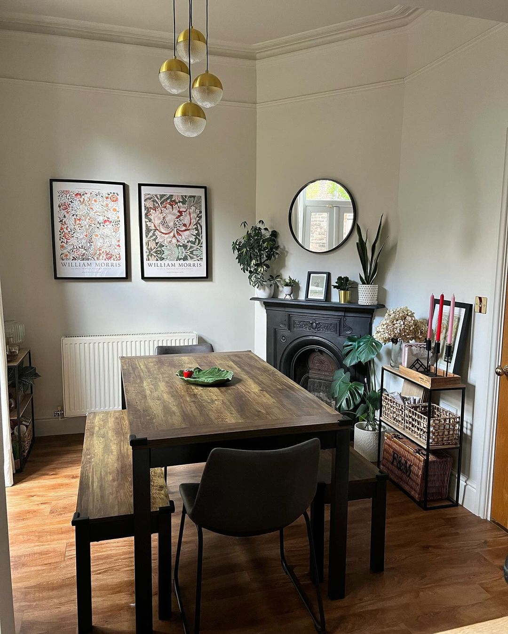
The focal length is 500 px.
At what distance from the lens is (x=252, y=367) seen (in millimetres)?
2906

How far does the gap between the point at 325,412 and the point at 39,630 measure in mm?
1415

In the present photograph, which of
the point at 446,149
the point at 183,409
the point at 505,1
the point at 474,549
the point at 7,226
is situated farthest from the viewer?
the point at 7,226

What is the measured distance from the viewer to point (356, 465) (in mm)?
2363

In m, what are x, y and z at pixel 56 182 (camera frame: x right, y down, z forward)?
(-1.52, -1.04, 3.84)

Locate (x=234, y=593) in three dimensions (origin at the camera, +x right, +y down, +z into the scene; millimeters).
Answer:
(-83, 1204, 2166)

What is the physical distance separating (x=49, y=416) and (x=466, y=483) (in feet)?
10.2

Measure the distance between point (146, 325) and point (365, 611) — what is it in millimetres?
2774

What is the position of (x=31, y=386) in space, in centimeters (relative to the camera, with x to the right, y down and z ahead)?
(-171, 54, 383)

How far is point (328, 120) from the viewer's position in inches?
154

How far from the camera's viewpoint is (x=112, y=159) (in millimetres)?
3955

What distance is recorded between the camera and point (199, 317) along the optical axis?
14.2ft

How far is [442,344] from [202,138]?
2518 mm

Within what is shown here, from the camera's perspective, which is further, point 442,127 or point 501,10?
point 442,127

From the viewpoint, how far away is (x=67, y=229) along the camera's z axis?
3896 mm

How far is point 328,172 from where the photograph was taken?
13.0ft

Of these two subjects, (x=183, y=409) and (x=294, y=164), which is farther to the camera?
(x=294, y=164)

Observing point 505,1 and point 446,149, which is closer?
point 505,1

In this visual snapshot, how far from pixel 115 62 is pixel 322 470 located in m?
3.42

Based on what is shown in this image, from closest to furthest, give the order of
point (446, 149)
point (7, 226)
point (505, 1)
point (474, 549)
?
point (505, 1) < point (474, 549) < point (446, 149) < point (7, 226)

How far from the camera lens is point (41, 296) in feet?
12.9

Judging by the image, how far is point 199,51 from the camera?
2250mm

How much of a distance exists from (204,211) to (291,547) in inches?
107
